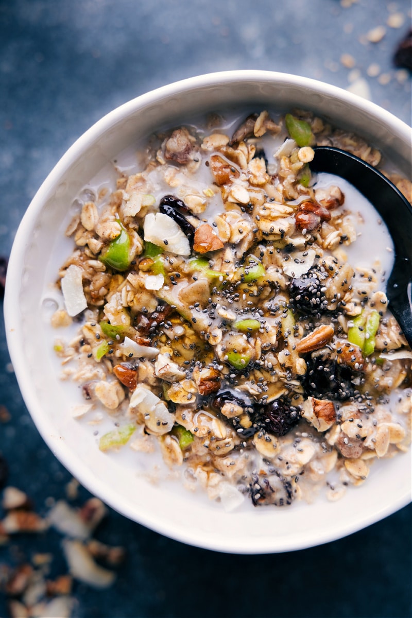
Depth-wise, the coconut flake located at (86, 565) or the chopped pecan located at (315, 339): which comes first?
the chopped pecan
How far does the coconut flake located at (86, 565) sit from the raisin located at (177, 216) (mm)? Don't use digits.
one hundred forty-three millimetres
What's the camera depth reading for the point at (272, 312) (mm)? Don't use digits.
two hundred forty-five millimetres
